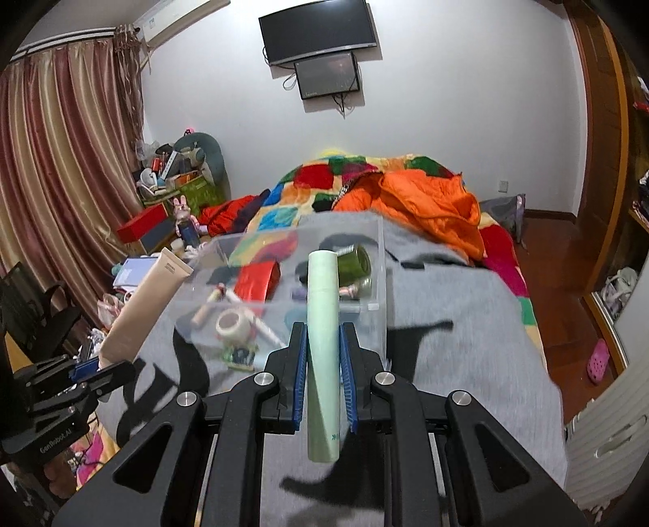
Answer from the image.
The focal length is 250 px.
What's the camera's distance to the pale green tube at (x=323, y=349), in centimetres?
approximately 10.6 cm
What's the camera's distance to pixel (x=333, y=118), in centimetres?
approximately 149.8 cm
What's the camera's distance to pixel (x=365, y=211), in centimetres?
approximately 52.6 cm
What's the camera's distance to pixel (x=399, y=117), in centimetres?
approximately 139.4 cm
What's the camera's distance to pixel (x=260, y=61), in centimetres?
approximately 128.5 cm
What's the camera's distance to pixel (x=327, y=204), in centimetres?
approximately 75.7 cm
